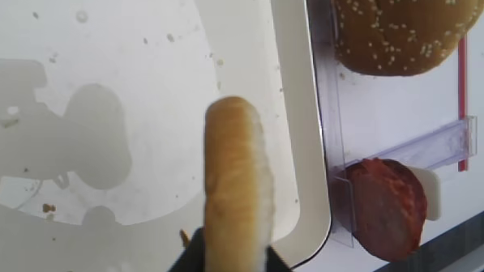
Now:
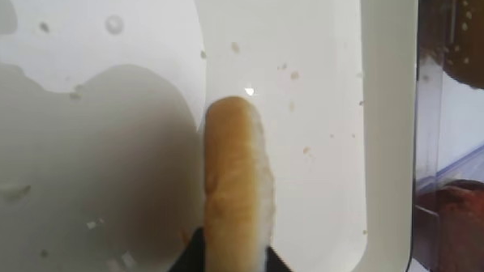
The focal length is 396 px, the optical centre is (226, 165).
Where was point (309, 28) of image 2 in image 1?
[229, 29]
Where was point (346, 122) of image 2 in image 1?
[269, 104]
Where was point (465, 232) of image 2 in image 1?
[368, 192]
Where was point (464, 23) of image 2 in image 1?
[341, 22]
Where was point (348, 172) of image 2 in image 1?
[275, 145]
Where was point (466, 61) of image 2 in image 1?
[348, 51]
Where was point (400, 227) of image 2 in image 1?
[321, 192]
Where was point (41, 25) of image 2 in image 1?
[33, 13]
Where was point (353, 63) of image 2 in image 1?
[270, 58]
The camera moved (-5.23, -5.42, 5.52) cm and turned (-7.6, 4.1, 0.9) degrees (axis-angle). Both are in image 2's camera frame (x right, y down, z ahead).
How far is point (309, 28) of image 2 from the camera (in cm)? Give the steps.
In image 1: (229, 29)
Lens distortion: small
Corrected for the turn = (229, 29) rotated by (7.6, -4.1, -0.9) degrees = (197, -33)
Parallax in x = 197 - 309 = -112 px
Pixels from centre = 197 - 226 = -29 px
Depth = (focal length * move right - pixels from centre * move ahead) / parallax = (396 * (-5.23) - (-29) * 5.52) / (-112) = (-2071.08 - (-160.08)) / (-112) = -1911 / (-112) = 17.1 cm
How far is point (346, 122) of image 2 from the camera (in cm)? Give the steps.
In image 1: (269, 104)
Lens distortion: small
Corrected for the turn = (269, 104) rotated by (7.6, -4.1, -0.9) degrees = (240, 49)
Parallax in x = 240 - 346 = -106 px
Pixels from centre = 240 - 226 = 14 px
Depth = (focal length * move right - pixels from centre * move ahead) / parallax = (396 * (-5.23) - 14 * 5.52) / (-106) = (-2071.08 - 77.28) / (-106) = -2148.36 / (-106) = 20.3 cm
